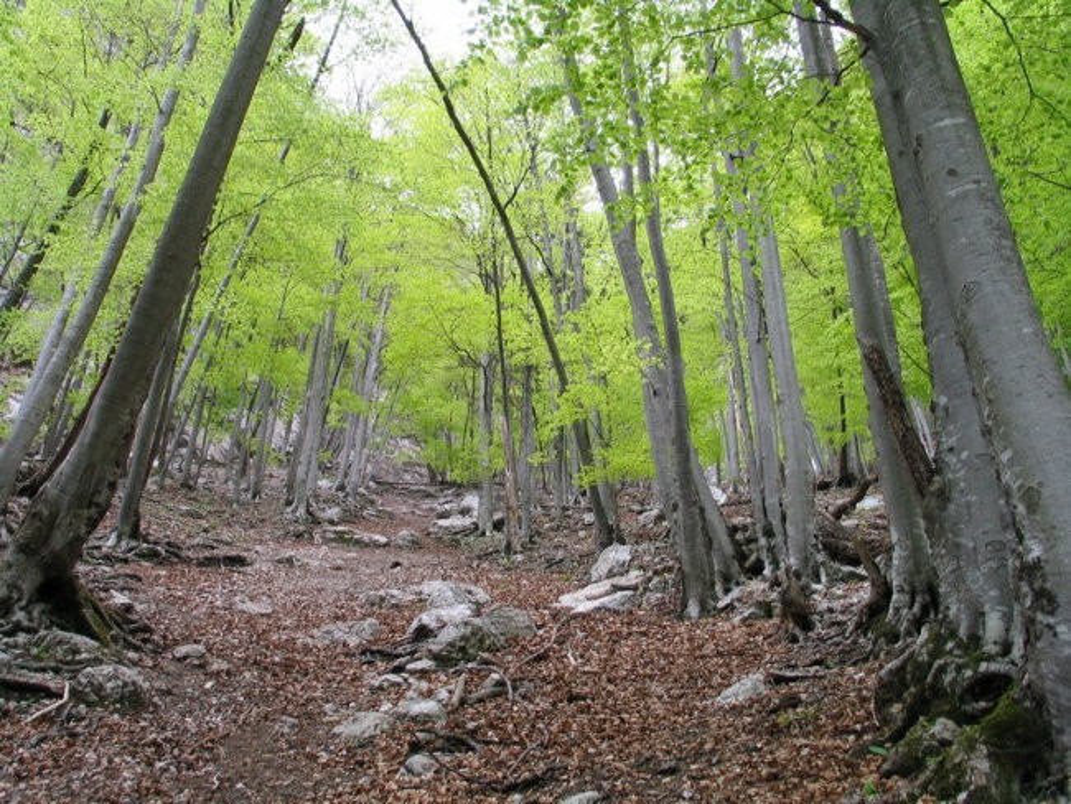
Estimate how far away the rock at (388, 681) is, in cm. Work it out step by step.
Opposite edges: (369, 683), (405, 678)
Real size: about 33.1 cm
Size in pixels = sqrt((405 - 369)^2 + (683 - 678)^2) = 36 px
Focal length: about 680 px
Depth = focal length * real size / size in pixels = 680 * 33.1 / 36 = 625.2 cm
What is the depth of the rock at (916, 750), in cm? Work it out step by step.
Opposite edges: (886, 775), (952, 719)
Real size: about 37.9 cm
Size in pixels = sqrt((952 - 886)^2 + (775 - 719)^2) = 87 px
Depth = focal length * real size / size in pixels = 680 * 37.9 / 87 = 296.2 cm
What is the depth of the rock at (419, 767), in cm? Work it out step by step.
Opposite edges: (401, 767), (437, 767)
Real size: about 23.7 cm
Size in pixels = 437 - 401 = 36 px
Depth = focal length * real size / size in pixels = 680 * 23.7 / 36 = 447.7 cm
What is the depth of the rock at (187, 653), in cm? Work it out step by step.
Opposite edges: (172, 653), (206, 651)
Real size: about 31.4 cm
Size in pixels = sqrt((206 - 172)^2 + (653 - 651)^2) = 34 px
Depth = focal length * real size / size in pixels = 680 * 31.4 / 34 = 628.0 cm
